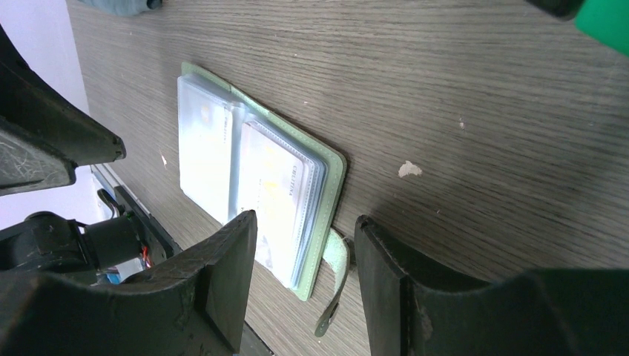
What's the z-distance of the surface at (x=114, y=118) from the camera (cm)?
43.8cm
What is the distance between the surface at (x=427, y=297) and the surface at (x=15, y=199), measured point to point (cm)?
76.1cm
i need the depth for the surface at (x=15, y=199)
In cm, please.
57.6cm
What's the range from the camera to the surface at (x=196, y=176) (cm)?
24.7cm
